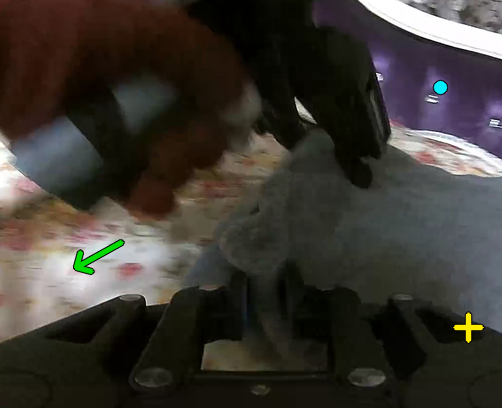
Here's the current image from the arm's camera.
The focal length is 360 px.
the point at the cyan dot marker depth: 0.414 meters.
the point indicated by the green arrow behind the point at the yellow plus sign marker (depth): 0.103 meters.
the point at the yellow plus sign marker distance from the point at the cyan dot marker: 0.439 meters.
